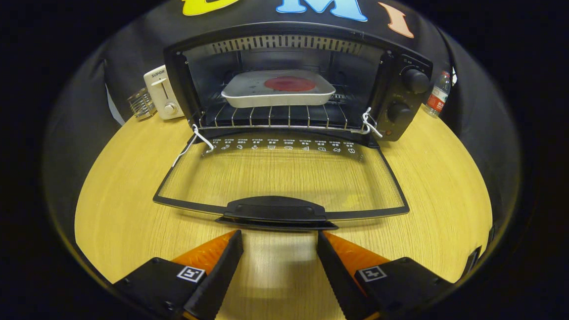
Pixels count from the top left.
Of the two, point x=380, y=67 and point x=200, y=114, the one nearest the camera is point x=380, y=67.
